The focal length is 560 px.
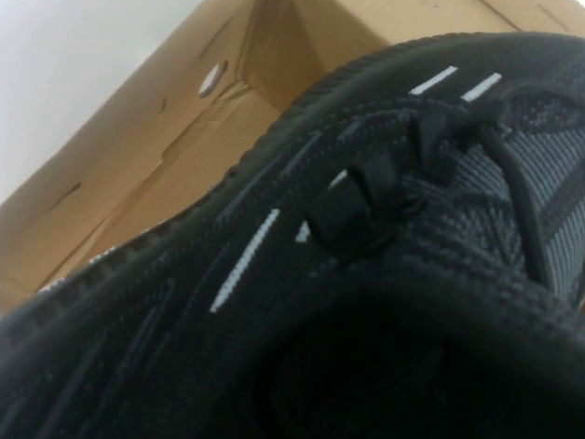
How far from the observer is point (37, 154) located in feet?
1.208

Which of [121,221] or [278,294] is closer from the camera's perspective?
[278,294]

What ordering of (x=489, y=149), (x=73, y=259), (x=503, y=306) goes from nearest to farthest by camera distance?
1. (x=503, y=306)
2. (x=489, y=149)
3. (x=73, y=259)

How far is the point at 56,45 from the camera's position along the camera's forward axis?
390mm

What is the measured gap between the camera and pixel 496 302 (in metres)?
0.086

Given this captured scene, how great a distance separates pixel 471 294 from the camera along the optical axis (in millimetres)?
87

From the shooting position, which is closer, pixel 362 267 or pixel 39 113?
pixel 362 267

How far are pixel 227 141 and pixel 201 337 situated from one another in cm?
30.0

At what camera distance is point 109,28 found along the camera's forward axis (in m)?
0.400

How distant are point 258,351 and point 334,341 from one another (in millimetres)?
16

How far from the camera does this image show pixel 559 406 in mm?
69

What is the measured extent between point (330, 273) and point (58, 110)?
0.331 metres

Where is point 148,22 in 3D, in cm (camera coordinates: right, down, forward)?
(-10.4, -14.2, 40.7)

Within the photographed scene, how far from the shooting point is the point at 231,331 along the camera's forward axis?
3.73 inches

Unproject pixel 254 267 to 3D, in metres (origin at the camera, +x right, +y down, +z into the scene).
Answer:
(-0.007, 0.009, 0.098)

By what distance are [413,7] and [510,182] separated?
22.9cm

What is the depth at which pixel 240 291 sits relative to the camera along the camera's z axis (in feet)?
0.317

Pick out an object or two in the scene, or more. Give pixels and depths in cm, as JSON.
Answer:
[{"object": "box", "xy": [180, 134], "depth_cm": 36.4}, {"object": "shoe", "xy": [273, 275], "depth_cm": 10.0}]
